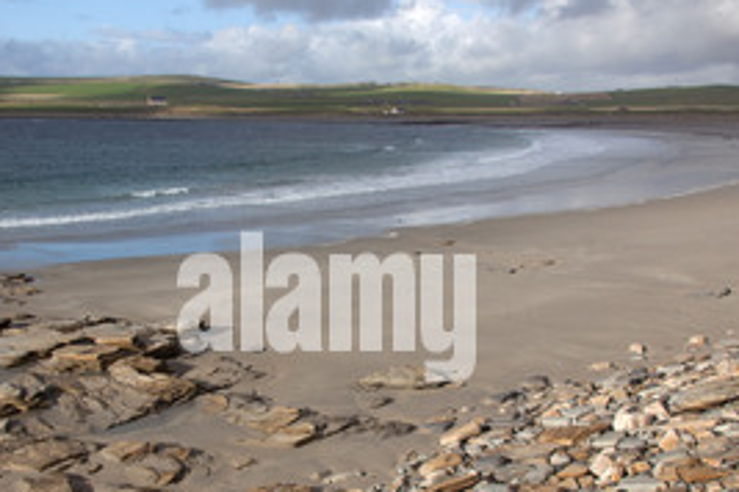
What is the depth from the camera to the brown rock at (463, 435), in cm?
630.7
